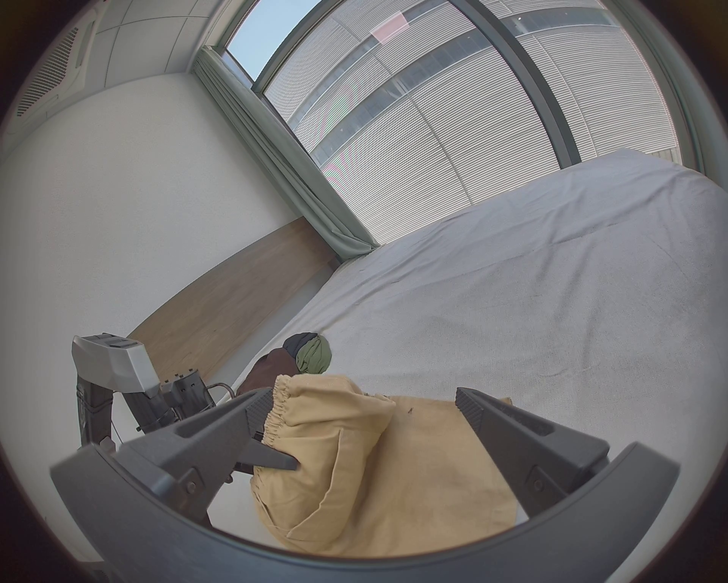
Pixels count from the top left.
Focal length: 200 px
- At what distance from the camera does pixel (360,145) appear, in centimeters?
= 106.6
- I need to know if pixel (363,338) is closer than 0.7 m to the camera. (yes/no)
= yes
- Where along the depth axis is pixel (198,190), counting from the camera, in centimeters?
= 88.6
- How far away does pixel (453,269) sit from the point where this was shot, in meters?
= 0.511
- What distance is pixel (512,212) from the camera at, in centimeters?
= 56.5
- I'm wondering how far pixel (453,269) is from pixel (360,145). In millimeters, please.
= 1062
